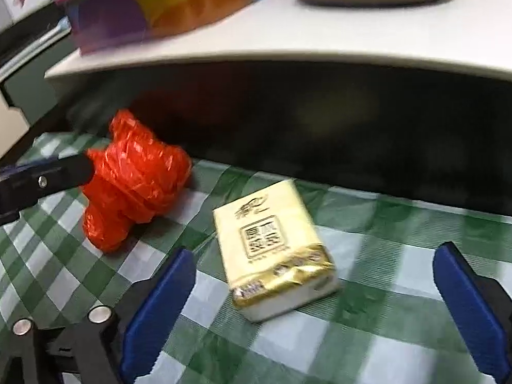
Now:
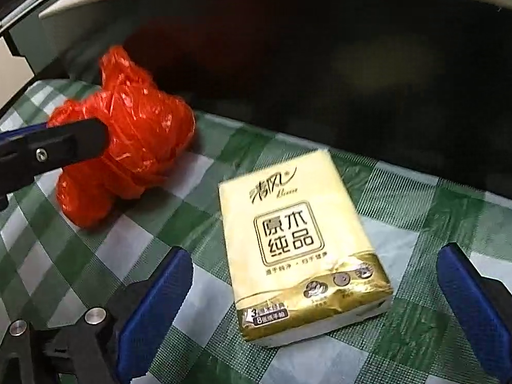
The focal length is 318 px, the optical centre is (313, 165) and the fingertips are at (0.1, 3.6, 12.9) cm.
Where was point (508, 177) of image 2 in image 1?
[431, 186]
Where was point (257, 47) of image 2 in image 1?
[234, 108]
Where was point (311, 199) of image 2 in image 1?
[278, 213]
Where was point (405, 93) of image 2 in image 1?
[353, 133]
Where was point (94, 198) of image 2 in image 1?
[115, 223]
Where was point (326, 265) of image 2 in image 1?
[288, 254]
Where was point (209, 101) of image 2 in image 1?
[201, 148]
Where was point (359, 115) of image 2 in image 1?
[318, 152]
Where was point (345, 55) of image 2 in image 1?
[304, 111]
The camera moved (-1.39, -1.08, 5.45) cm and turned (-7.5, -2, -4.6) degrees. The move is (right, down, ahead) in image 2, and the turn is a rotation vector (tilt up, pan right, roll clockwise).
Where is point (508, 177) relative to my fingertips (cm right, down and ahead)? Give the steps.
In image 1: (431, 186)
Lens distortion: too large to triangulate
Estimated depth ≈ 13.1 cm
Right of the camera ≈ 9.3 cm
Down from the camera ≈ 0.6 cm
Offset = (right, down, depth) − fingertips = (9.3, 0.6, 13.1) − (0.1, 3.6, 12.9) = (9.2, -3.0, 0.2) cm
Between the fingers? no
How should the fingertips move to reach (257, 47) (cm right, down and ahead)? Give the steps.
In image 1: (234, 108)
Lens distortion: too large to triangulate
Estimated depth ≈ 14.7 cm
Right of the camera ≈ -2.7 cm
Down from the camera ≈ -5.8 cm
Offset = (right, down, depth) − fingertips = (-2.7, -5.8, 14.7) − (0.1, 3.6, 12.9) = (-2.8, -9.4, 1.8) cm
Between the fingers? no
